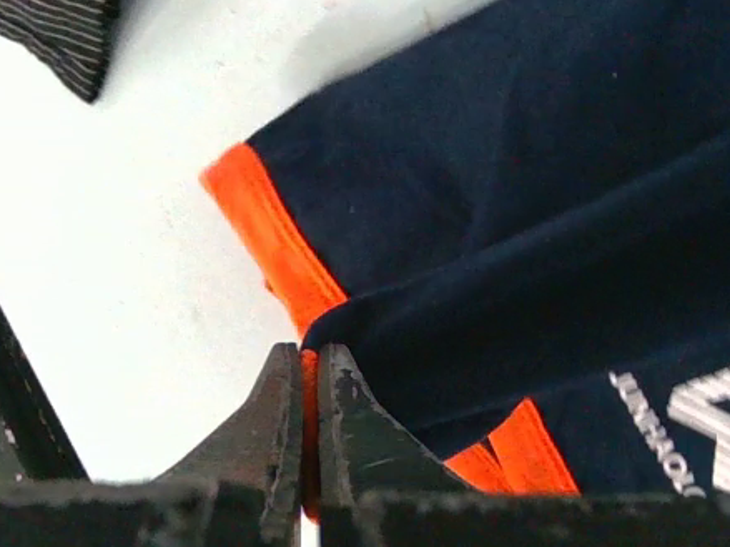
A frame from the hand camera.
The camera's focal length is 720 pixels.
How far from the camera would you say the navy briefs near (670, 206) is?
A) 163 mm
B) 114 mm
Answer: A
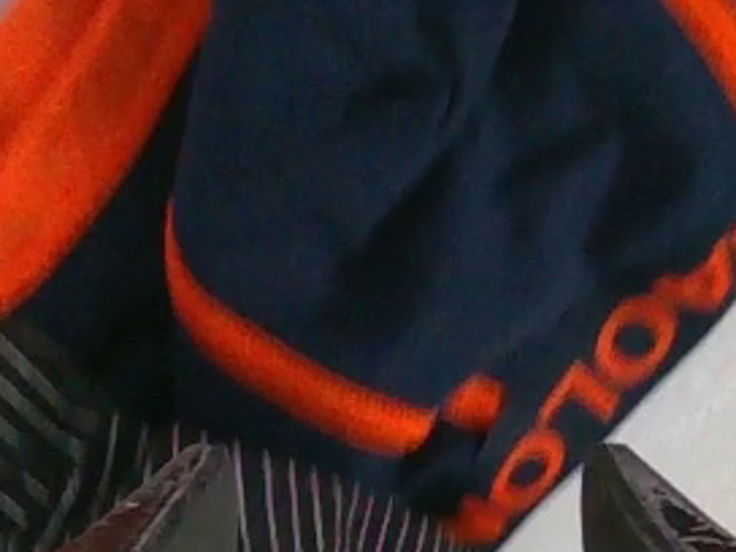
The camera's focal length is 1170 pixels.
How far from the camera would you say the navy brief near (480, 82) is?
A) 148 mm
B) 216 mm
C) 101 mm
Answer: B
